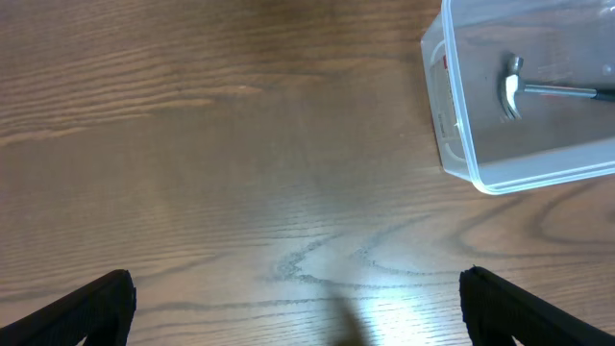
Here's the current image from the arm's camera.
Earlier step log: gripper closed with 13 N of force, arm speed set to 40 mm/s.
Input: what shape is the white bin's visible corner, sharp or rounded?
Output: Slightly rounded.
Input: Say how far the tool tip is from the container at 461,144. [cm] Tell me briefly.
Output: Looks like 24.2 cm.
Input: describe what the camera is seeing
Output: A wood-grain surface with a white open bin at the upper right holding a small tool with a curved metallic head, and two dark gripper fingers at the bottom corners.
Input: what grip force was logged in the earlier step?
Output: The logged grip force was 13 N.
